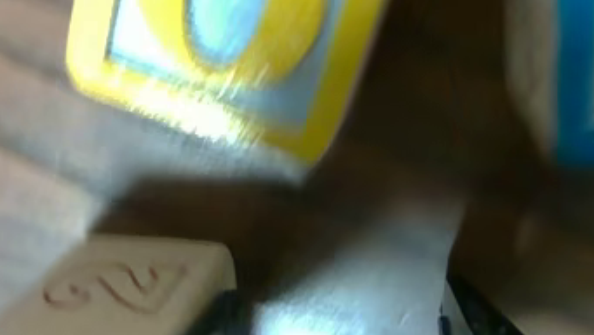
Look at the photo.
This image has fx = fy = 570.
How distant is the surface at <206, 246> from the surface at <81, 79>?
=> 5 cm
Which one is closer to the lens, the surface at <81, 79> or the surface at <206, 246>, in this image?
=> The surface at <81, 79>
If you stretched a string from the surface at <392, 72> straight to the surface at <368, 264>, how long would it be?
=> 3 cm
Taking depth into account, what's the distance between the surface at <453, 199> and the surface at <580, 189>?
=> 2 cm
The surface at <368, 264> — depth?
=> 10 cm
